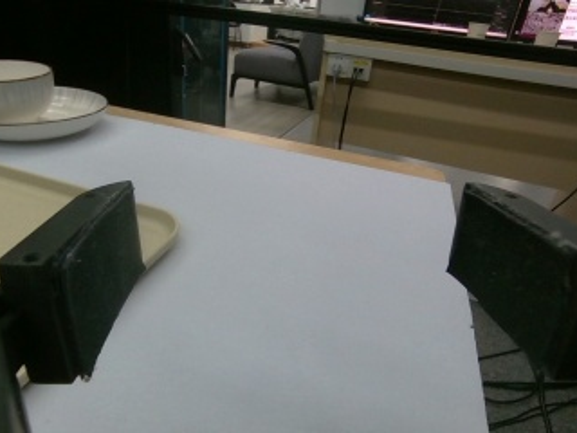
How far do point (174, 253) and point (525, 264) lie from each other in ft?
0.80

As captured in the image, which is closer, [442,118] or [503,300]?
[503,300]

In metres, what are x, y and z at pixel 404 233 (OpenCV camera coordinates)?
(0.099, 0.015, 0.339)

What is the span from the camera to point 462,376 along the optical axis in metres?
0.21

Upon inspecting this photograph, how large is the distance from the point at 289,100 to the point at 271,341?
11.384 feet

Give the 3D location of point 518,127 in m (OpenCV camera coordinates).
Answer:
(0.803, -0.312, 1.391)

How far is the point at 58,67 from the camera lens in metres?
1.26

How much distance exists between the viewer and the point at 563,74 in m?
1.26

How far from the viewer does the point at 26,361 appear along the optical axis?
0.230 ft

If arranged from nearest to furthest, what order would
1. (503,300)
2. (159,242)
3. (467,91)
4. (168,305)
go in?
(503,300), (168,305), (159,242), (467,91)

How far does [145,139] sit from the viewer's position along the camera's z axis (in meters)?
0.49

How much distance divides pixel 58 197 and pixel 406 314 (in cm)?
29.6

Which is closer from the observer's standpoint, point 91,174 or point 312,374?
point 312,374

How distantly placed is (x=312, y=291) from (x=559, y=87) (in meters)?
1.43

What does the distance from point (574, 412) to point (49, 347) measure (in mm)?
1343

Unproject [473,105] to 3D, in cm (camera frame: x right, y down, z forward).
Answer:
(64.9, -39.1, 139.7)

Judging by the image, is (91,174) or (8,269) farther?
(91,174)

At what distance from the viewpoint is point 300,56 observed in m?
2.80

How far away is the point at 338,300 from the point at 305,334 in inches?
1.53

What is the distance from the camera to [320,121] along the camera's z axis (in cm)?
157.9

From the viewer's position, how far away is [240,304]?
244 mm

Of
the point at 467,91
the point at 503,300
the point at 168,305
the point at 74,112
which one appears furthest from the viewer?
the point at 467,91

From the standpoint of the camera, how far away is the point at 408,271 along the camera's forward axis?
0.29 m
